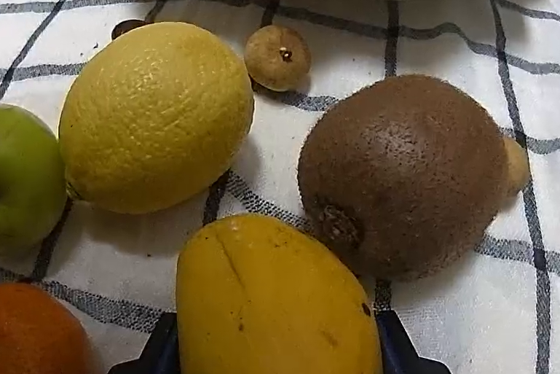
- Set the gripper width for the small brown longan near column 276, row 52: how wide is it?
A) 12mm
B) 5mm
C) 2mm
D) 25mm
- D
- Estimate how far from the lens the small brown longan near column 276, row 52 is.
A) 79mm
B) 159mm
- B
- How far away from the viewer does the yellow mango near column 276, row 326 sit?
A) 181mm
B) 93mm
- B
